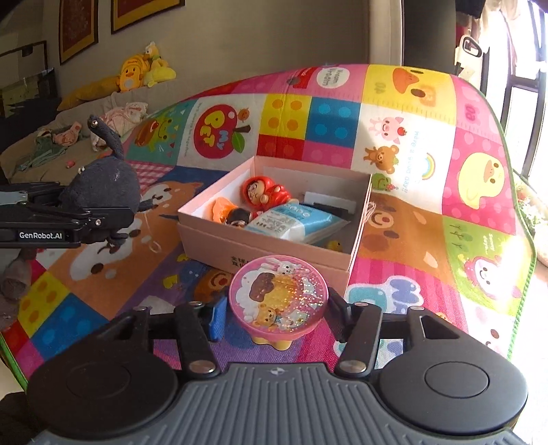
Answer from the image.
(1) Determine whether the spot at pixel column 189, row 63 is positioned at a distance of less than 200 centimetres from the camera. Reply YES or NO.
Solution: YES
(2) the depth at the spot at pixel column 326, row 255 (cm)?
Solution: 23 centimetres
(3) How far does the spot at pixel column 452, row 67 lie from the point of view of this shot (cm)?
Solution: 68 centimetres
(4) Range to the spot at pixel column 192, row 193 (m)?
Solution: 0.46 metres
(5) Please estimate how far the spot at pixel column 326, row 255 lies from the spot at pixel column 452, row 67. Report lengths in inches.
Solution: 41 inches
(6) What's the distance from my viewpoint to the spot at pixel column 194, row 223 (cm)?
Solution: 26 centimetres
